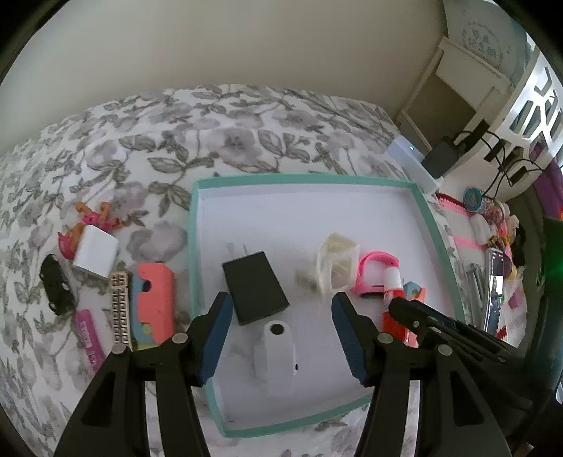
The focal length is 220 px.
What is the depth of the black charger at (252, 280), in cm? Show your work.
Actual span ≈ 5.0 cm
Endpoints: (244, 256), (265, 317)
Apparent span = √((265 - 244)² + (317 - 256)²) = 65 px
Depth = focal length · actual span / apparent span = 220 · 5.0 / 65 = 16.9 cm
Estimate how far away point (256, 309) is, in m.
0.15
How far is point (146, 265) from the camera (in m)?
0.16
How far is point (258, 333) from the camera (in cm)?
17.1
